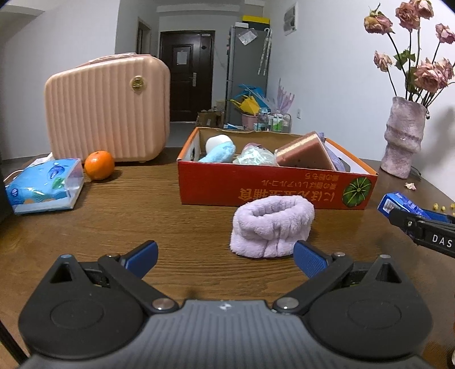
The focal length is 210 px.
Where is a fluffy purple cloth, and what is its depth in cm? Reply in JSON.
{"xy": [267, 227], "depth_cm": 20.4}
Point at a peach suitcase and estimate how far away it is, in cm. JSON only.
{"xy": [109, 104], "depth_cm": 35.9}
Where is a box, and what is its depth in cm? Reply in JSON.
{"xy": [206, 183], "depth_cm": 29.4}
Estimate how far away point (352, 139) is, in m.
1.029
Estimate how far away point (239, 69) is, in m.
2.560
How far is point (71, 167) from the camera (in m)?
0.289
